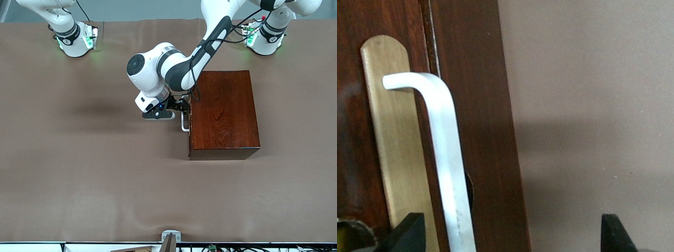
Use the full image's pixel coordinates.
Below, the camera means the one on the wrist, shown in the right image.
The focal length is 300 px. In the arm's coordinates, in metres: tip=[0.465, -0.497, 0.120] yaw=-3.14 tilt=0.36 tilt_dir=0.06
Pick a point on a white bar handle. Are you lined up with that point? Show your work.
White bar handle: at (448, 175)
Where the gripper would land: (570, 166)
Gap right in the image ≈ -0.021 m
Gap up in the image ≈ 0.036 m (measured in the arm's xy plane; from this camera angle, the point appears below the landing spot)
Image right, in the arm's axes = (cos(yaw), sin(yaw)) = (cos(-3.14), sin(-3.14)) = (-1.000, -0.002)
Image up, in the arm's axes = (-sin(yaw), cos(yaw)) = (0.002, -1.000)
Move = gap right × image right + gap up × image up = -0.021 × (-1.000, -0.002) + 0.036 × (0.002, -1.000) = (0.021, -0.036) m
Target = tip + move = (0.465, -0.497) + (0.021, -0.036) = (0.486, -0.533) m
Length of the move = √(0.021² + (-0.036)²) = 0.042 m
Lined up (within 0.02 m)? 0.042 ≥ 0.02, so no
